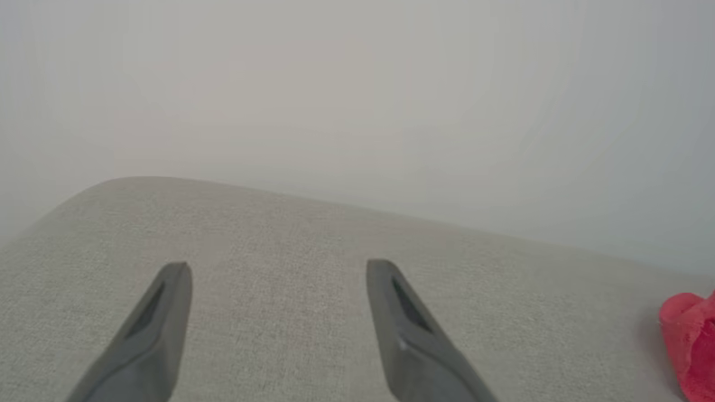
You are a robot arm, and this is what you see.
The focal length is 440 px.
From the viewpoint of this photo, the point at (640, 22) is 0.59 meters away.
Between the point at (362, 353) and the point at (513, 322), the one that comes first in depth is the point at (362, 353).
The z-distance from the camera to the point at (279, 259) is 0.38 meters.
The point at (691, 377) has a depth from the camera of 0.33 meters.
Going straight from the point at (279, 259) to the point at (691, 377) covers 0.30 meters.
